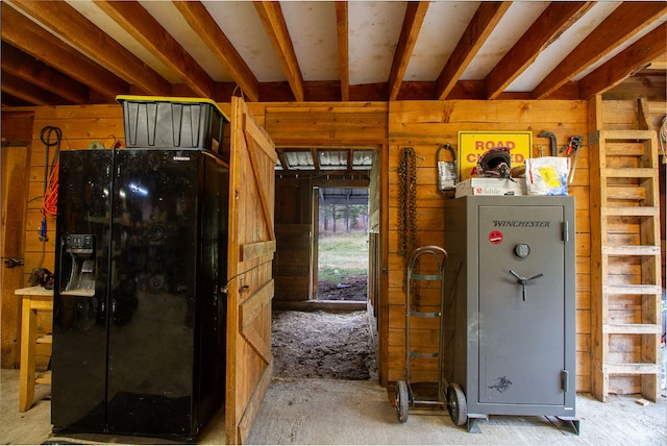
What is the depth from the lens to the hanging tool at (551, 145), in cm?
249.4
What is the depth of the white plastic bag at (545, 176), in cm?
203.7
